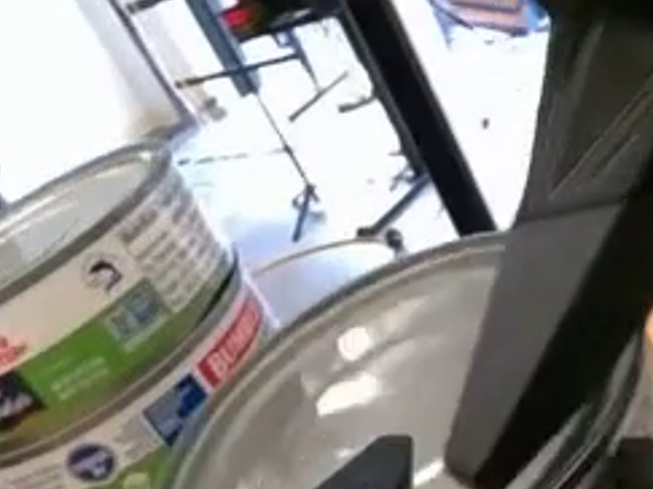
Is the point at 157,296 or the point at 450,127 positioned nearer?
the point at 157,296

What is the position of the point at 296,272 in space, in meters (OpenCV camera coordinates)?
(-0.091, 0.101, 3.011)

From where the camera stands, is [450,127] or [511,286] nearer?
[511,286]

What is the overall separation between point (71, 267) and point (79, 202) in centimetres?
3.6

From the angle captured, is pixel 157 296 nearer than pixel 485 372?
No

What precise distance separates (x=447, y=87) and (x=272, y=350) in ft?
6.231

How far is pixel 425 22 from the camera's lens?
1968 millimetres

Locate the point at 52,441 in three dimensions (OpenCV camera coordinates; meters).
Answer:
(-0.056, 0.041, 0.186)

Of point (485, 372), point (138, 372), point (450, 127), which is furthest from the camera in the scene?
point (450, 127)

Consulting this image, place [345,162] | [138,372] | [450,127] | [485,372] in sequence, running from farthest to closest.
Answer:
1. [345,162]
2. [450,127]
3. [138,372]
4. [485,372]

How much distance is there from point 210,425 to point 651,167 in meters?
0.093

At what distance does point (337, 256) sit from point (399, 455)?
2884mm

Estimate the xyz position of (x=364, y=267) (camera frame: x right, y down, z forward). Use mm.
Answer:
(127, 76, 2777)

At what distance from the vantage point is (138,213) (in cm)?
19.1

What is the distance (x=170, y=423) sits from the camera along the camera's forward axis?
0.191m

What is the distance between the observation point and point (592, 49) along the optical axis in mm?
118

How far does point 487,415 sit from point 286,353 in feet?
0.237

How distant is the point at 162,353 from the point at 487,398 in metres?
0.106

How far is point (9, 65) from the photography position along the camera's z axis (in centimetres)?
457.9

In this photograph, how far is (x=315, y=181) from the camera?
143.00 inches

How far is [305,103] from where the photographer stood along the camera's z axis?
4.195 m

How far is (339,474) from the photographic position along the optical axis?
0.090m

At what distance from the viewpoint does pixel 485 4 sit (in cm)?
338.7
